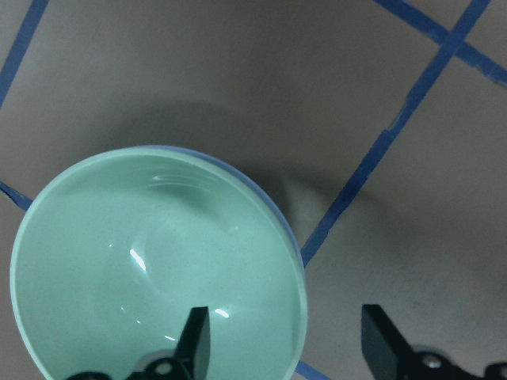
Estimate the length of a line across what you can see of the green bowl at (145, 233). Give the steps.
Physical size ≈ 13.9 cm
Opposite edges: (11, 263), (300, 263)
Size in pixels = 300 − 11 = 289 px
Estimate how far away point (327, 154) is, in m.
0.244
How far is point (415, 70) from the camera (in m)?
0.231
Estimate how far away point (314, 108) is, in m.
0.239
